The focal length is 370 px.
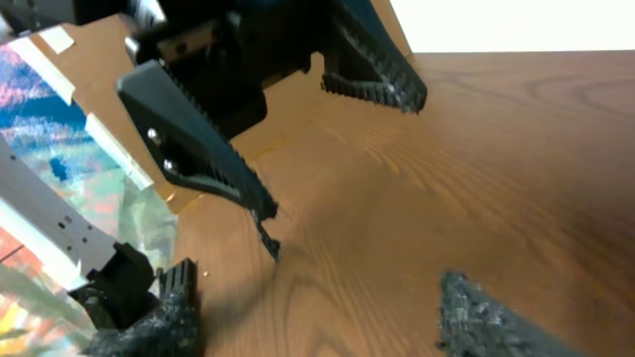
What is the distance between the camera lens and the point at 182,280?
629 millimetres

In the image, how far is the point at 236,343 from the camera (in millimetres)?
454

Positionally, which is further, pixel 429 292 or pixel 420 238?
pixel 420 238

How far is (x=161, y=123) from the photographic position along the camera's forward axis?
5.78 inches

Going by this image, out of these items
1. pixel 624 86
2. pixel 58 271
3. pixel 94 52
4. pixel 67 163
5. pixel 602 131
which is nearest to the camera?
pixel 58 271

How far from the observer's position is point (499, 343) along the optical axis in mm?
68

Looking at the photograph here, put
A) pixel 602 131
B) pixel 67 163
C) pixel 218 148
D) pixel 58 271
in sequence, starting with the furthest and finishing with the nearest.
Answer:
pixel 67 163, pixel 602 131, pixel 58 271, pixel 218 148

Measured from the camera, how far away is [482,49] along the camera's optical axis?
79.7 centimetres

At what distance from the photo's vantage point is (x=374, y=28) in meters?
0.184

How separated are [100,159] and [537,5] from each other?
102.1 centimetres

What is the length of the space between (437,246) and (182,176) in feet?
1.049

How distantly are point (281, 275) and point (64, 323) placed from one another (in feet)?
3.126

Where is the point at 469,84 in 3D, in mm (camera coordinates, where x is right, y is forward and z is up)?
(285, 704, 176)

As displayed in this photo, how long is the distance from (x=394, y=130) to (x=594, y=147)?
34.3 cm

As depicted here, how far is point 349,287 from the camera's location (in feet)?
1.426

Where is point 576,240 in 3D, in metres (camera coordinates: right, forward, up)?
(0.231, 0.335, -0.055)

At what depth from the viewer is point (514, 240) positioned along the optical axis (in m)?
0.369

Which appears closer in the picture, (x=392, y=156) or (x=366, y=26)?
(x=366, y=26)

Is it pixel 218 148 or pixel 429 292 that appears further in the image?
pixel 429 292

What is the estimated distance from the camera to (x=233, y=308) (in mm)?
518

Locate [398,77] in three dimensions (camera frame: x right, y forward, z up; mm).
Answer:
(39, 183, 49)

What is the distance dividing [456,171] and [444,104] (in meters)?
0.227

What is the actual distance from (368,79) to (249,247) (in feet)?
1.615
